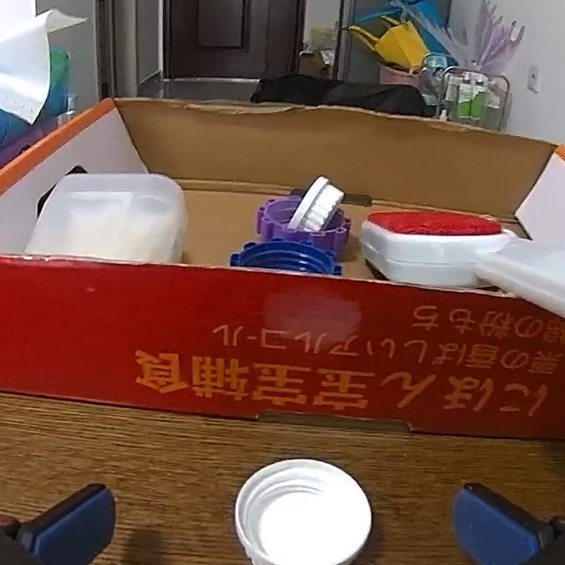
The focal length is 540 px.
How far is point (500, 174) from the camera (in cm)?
35.1
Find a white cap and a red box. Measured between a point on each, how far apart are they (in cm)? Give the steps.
White cap: at (302, 518), depth ≈ 15.9 cm
Red box: at (199, 337), depth ≈ 17.8 cm
Difference across the image ≈ 6.5 cm
Depth difference = 17.8 - 15.9 = 1.9 cm
Total distance = √(difference across the image² + depth difference²) = √(6.5² + 1.9²) = 6.8 cm
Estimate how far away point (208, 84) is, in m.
3.93
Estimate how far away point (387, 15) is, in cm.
207.5
